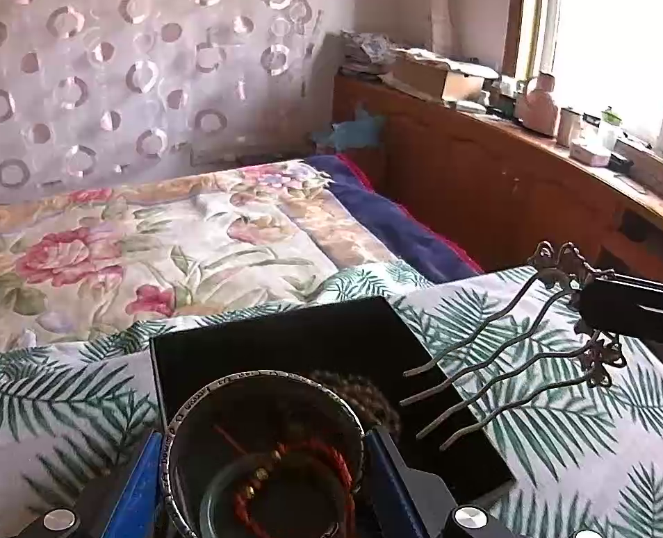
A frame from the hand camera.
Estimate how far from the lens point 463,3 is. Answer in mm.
Roughly 1736 mm.
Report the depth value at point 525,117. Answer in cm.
Maybe 150.1 cm.
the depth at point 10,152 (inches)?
Approximately 55.6 in.
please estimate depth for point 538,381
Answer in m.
It's about 0.278 m away.
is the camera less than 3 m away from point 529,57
yes
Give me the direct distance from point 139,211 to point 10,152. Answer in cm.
roughly 99.2 cm
